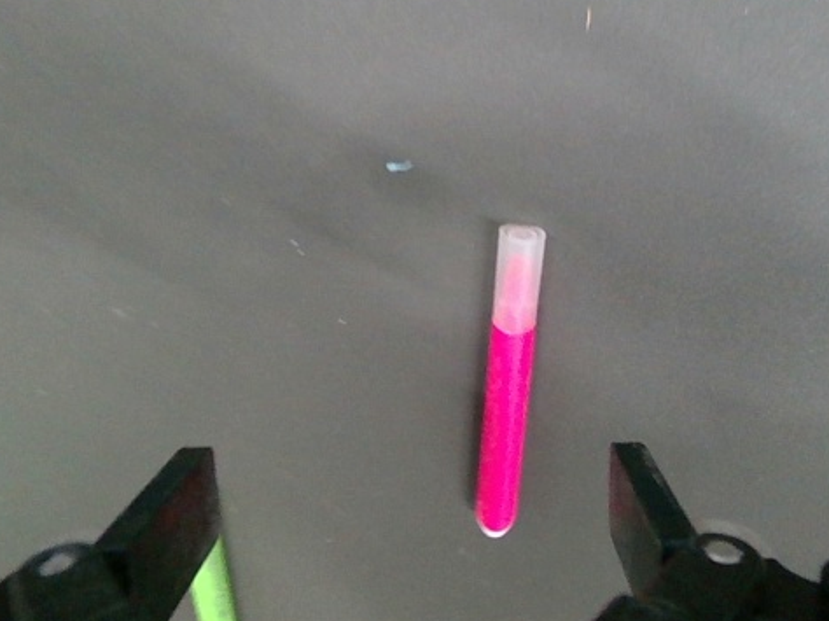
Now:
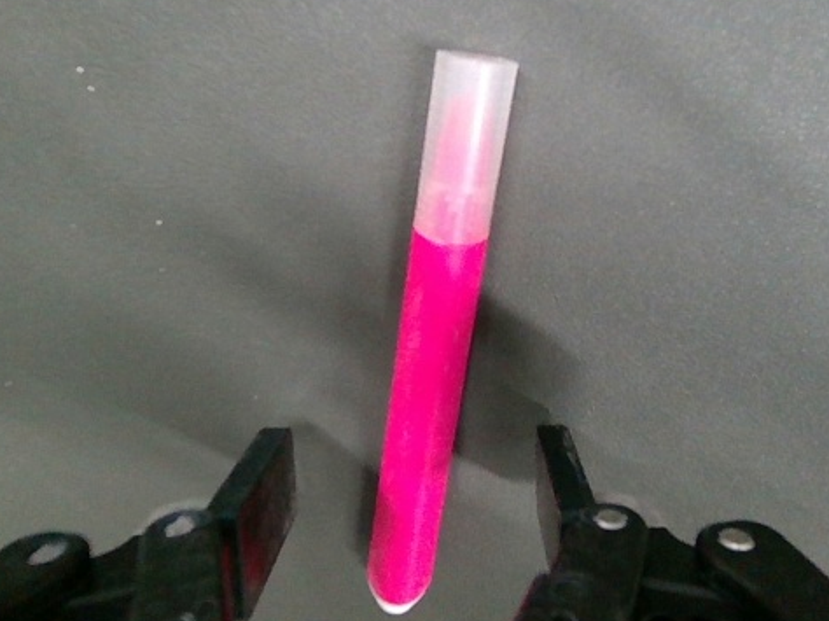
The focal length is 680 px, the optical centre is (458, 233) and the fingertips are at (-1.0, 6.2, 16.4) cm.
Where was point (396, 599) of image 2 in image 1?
[494, 527]
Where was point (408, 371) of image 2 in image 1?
[497, 402]
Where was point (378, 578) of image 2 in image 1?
[484, 515]
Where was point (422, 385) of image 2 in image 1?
[503, 409]
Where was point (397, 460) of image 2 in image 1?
[490, 455]
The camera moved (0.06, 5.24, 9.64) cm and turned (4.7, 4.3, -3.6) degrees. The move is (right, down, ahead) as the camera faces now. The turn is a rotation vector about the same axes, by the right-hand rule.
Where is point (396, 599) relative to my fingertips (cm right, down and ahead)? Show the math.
In image 1: (494, 527)
Lens distortion: small, but the shift is too small to rely on once the turn is undone
Depth ~ 16.5 cm
Right of the camera = (x - centre x) * depth / focal length = (396 - 458) * 16.5 / 680 = -1.5 cm
Down from the camera = (y - centre y) * depth / focal length = (599 - 233) * 16.5 / 680 = 8.9 cm
Offset = (right, down, depth) - fingertips = (-1.5, 8.9, 16.5) - (-1.0, 6.2, 16.4) = (-0.5, 2.7, 0.1) cm
Between the fingers? no
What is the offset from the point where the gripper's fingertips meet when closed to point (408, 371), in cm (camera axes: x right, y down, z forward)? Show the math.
In image 1: (497, 402)
Lens distortion: small
Corrected for the turn = (497, 402) rotated by (-4.7, -4.3, 3.6) degrees = (434, 463)
Disparity in y = 463 - 371 = 92 px
Pixels from centre = 463 - 233 = 230 px
Depth = (focal length * move down - pixels from centre * move ahead) / disparity = (680 * 5.24 - 230 * 9.64) / 92 = (3563.2 - 2217.2) / 92 = 1346 / 92 = 14.6 cm
Right of the camera = (x - centre x) * depth / focal length = (408 - 458) * 14.6 / 680 = -1.1 cm
Down from the camera = (y - centre y) * depth / focal length = (371 - 233) * 14.6 / 680 = 3.0 cm
Offset = (right, down, depth) - fingertips = (-1.1, 3.0, 14.6) - (-1.0, 6.2, 16.4) = (-0.1, -3.2, -1.8) cm
Between the fingers? no
